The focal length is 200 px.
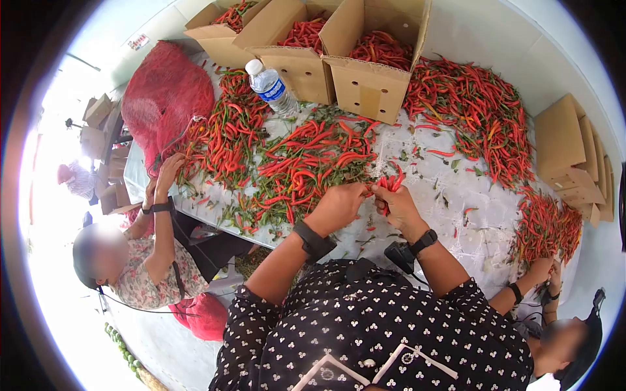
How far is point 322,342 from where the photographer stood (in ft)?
0.57

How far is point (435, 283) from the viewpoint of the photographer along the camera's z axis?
326 millimetres

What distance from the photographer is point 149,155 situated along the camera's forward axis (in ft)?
1.74

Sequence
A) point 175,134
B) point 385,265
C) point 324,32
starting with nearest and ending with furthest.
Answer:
point 324,32 → point 385,265 → point 175,134

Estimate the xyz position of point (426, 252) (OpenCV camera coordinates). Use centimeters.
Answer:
(18.1, 8.6, 34.1)

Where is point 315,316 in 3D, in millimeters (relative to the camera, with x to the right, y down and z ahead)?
(-18, 131, 213)

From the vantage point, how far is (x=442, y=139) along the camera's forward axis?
1.528 ft

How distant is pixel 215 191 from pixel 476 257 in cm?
77.1

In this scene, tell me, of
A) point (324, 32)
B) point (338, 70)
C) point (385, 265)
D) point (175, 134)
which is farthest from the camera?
point (175, 134)

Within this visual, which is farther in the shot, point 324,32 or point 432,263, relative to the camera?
point 432,263

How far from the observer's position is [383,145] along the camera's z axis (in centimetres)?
47.6

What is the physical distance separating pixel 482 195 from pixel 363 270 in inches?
16.07

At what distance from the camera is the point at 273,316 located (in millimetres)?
280

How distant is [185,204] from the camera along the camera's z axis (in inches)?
20.64

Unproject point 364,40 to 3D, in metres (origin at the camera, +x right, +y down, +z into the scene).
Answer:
(0.086, -0.425, 0.374)

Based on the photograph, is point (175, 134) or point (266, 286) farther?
point (175, 134)

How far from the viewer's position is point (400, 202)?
36.7cm

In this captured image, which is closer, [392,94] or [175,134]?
[392,94]

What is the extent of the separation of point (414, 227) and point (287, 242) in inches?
9.25

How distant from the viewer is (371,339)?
0.17 m

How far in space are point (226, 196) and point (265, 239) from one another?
17.1 cm

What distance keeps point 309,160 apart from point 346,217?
19.7 centimetres

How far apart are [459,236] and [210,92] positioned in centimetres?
90.6
